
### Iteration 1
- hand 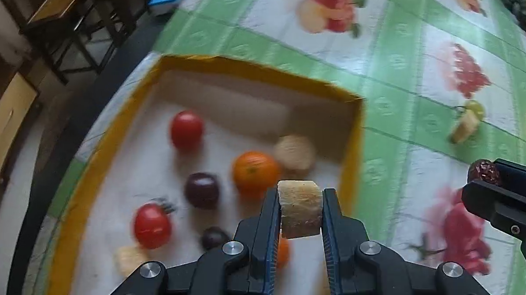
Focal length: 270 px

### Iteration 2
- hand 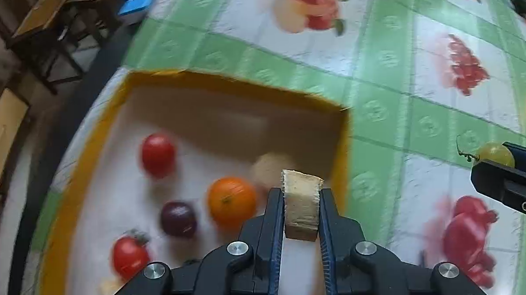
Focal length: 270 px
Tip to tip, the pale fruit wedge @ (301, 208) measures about 0.029 metres.
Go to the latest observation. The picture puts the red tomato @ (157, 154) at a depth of 0.173 metres.
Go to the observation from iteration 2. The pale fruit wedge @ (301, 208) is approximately 0.014 metres in width.
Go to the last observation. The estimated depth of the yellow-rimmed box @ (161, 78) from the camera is 0.193 metres.
